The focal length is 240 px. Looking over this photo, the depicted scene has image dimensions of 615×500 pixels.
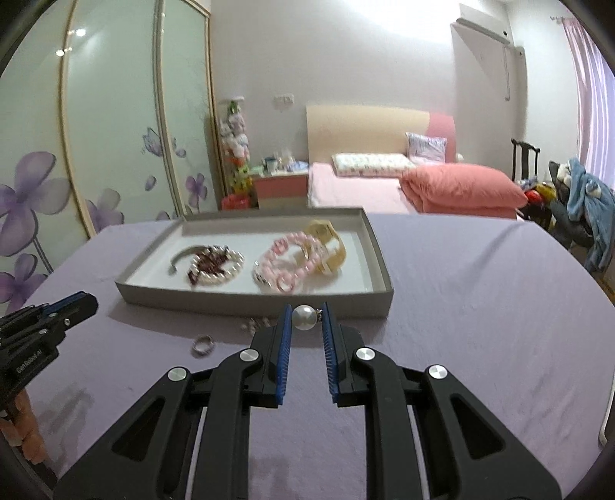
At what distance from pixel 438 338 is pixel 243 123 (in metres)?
2.17

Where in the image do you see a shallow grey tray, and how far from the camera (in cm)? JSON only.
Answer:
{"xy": [250, 304], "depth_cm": 21.8}

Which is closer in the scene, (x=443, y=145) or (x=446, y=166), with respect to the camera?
(x=446, y=166)

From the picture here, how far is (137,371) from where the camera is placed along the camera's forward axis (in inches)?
6.44

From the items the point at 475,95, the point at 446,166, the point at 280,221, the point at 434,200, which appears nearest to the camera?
the point at 280,221

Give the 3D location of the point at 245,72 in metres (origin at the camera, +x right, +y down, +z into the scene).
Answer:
(-0.580, -1.654, 1.707)

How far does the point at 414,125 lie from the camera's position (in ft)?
6.05

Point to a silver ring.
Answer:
(203,344)

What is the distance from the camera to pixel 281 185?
1.94m

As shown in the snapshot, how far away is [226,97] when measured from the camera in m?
1.83

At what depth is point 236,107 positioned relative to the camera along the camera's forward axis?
68.93 inches

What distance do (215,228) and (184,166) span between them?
4.805ft

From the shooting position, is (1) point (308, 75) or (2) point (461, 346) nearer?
(2) point (461, 346)

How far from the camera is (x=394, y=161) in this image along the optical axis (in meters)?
1.76

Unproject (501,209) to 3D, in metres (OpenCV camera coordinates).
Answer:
(1.084, -0.227, 0.977)

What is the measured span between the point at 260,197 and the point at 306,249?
71.83 inches

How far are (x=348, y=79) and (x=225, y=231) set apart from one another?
2087mm

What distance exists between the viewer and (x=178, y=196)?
4.752 ft

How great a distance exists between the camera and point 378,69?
165.2 centimetres
